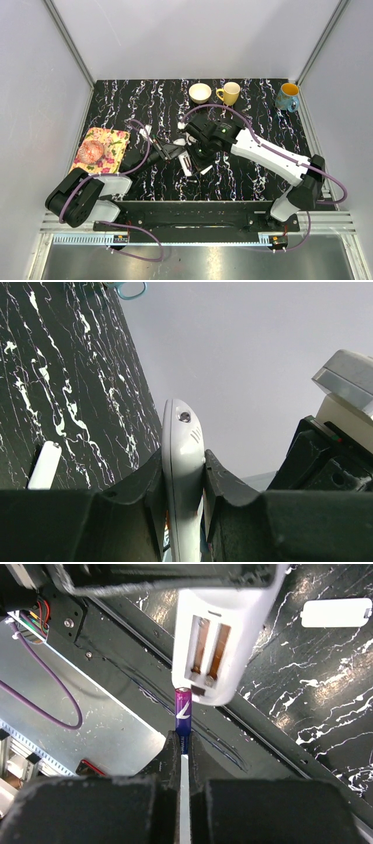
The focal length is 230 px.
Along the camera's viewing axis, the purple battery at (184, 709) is 130 mm out.
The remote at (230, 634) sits 113 mm from the camera.
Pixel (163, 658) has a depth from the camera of 346 mm.
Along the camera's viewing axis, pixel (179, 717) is 133 mm out.
